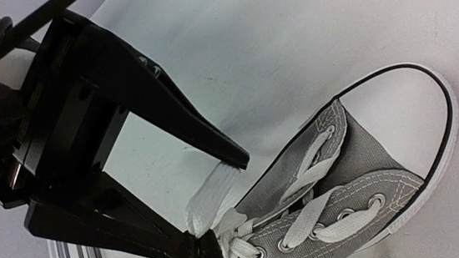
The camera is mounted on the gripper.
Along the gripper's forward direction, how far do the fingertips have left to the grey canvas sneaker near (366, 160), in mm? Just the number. 36
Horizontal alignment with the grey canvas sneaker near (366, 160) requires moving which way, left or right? right
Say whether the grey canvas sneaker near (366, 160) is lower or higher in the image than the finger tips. higher
